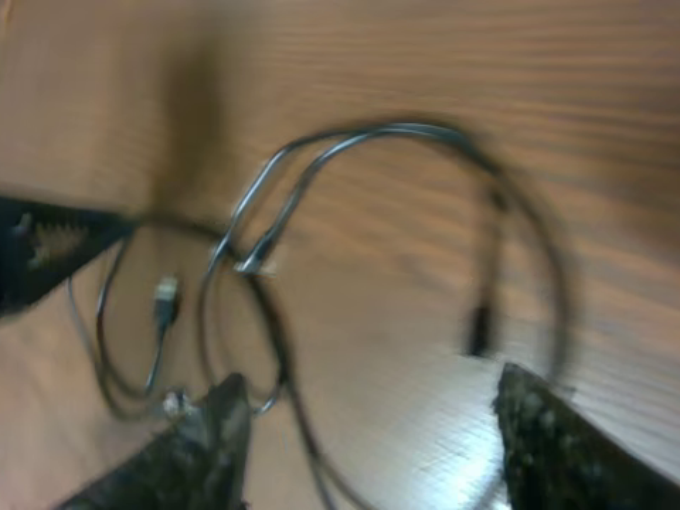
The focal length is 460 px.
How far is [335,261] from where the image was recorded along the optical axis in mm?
255

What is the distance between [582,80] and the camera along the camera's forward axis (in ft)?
0.59

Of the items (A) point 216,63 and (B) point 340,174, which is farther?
(A) point 216,63

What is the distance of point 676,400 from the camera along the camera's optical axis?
0.15 metres

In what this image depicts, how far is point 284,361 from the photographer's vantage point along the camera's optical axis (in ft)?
0.90

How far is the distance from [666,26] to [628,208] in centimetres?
6.9

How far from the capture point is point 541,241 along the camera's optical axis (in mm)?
186

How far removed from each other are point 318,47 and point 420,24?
7.0cm

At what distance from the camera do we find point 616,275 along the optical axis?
0.17 metres

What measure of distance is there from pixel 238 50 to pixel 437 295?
0.751ft

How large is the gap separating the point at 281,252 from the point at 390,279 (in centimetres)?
8.1

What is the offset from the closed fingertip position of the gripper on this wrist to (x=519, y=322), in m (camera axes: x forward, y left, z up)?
(0.095, -0.071, 0.006)

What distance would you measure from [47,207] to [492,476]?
0.28 meters

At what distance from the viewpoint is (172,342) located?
1.150 feet

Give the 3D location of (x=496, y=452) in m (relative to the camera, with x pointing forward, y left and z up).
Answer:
(0.191, -0.067, -0.084)

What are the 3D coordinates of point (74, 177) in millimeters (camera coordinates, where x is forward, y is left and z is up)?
(484, 273, 80)

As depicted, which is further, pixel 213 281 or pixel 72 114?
pixel 72 114

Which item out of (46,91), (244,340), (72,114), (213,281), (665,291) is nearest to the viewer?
(665,291)

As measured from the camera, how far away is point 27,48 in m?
0.61

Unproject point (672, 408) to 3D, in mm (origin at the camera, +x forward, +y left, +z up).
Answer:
(154, -116, -54)

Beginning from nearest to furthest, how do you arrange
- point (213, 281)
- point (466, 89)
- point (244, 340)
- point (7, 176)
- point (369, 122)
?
point (466, 89) < point (369, 122) < point (244, 340) < point (213, 281) < point (7, 176)

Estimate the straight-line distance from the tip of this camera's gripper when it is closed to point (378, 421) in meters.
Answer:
0.14

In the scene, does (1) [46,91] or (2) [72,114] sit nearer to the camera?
(2) [72,114]

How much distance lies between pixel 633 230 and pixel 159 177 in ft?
1.11

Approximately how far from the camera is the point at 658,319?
15.9 centimetres

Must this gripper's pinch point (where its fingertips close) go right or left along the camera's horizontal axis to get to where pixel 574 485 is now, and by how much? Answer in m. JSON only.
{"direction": "right", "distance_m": 0.031}

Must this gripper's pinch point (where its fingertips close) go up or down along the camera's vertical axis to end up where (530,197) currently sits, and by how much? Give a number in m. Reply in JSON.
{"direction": "up", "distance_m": 0.059}
